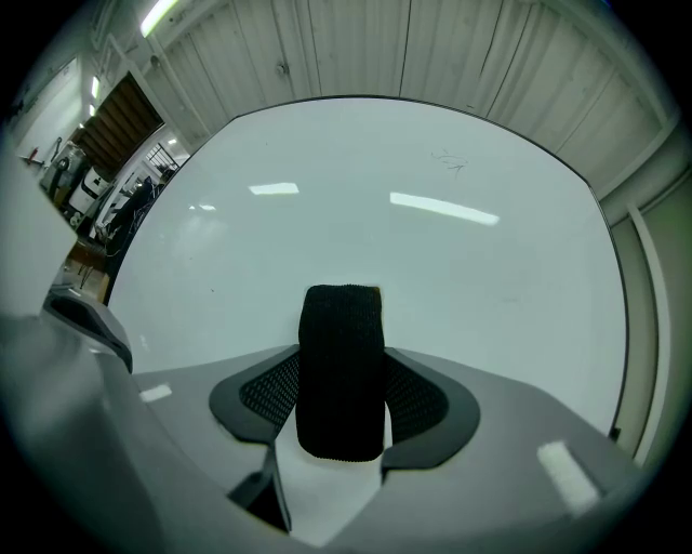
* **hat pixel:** not in view
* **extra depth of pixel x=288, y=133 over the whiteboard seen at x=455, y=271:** 11.1cm
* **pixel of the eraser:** x=342, y=368
